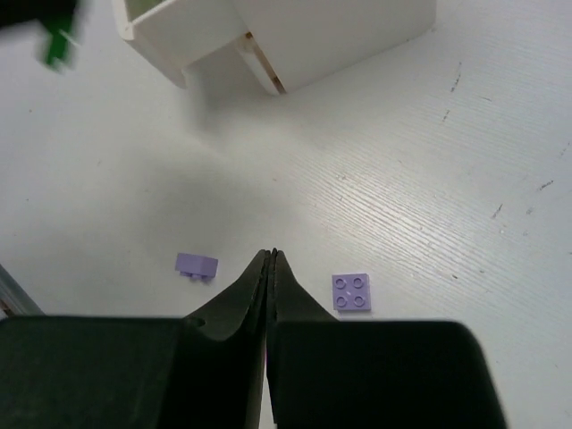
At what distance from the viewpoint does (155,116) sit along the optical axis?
467mm

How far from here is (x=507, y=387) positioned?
0.275 m

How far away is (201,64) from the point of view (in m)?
0.461

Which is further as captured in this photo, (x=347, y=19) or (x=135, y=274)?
(x=135, y=274)

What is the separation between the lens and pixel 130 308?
1.345ft

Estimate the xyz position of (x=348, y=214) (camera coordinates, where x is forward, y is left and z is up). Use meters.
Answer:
(0.350, -0.062, 0.005)

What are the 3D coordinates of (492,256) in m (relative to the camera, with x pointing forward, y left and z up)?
(0.300, -0.178, -0.031)

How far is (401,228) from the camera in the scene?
12.99 inches

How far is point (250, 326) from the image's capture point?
0.246ft

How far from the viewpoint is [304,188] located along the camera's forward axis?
37.2 cm

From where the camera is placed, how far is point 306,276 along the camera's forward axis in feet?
1.145

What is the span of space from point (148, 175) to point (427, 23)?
36.4 centimetres

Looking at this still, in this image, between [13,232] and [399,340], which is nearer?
[399,340]

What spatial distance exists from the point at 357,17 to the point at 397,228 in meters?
0.200

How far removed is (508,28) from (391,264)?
259 millimetres

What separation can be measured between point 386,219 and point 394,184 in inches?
1.41

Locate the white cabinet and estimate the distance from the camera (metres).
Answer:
[268, 36], 0.324 metres

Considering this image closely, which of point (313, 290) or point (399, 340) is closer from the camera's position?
point (399, 340)
